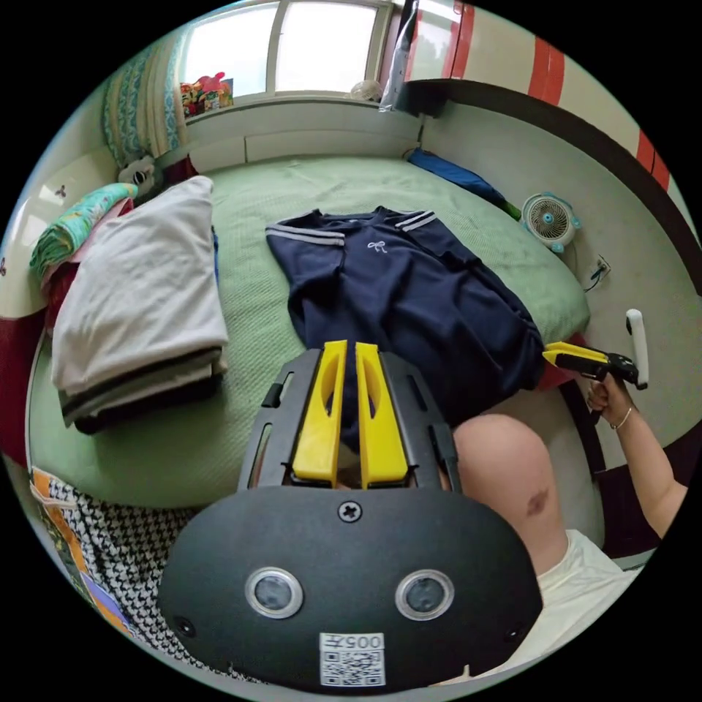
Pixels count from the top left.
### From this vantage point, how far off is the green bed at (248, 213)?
roughly 0.488 meters

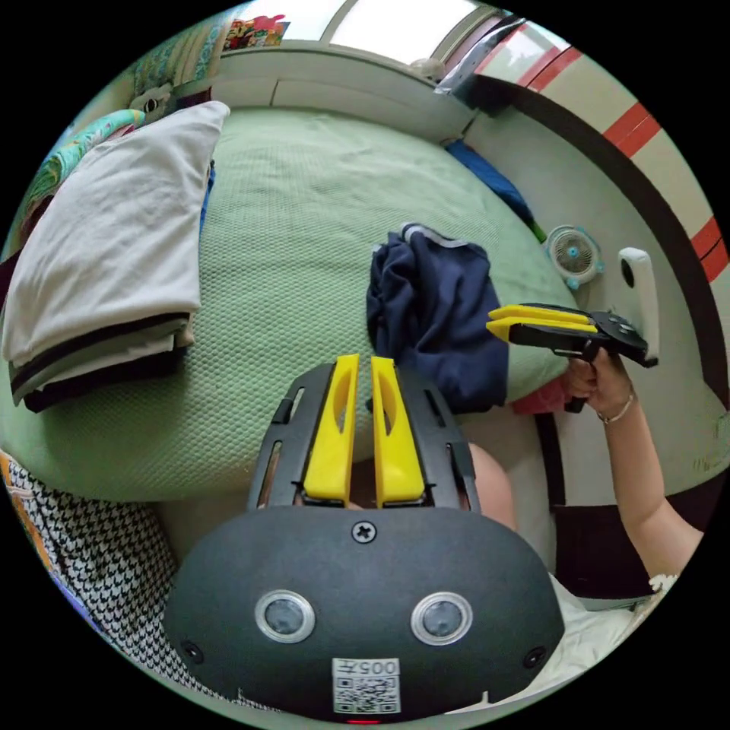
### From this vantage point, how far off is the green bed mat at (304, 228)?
roughly 0.299 meters

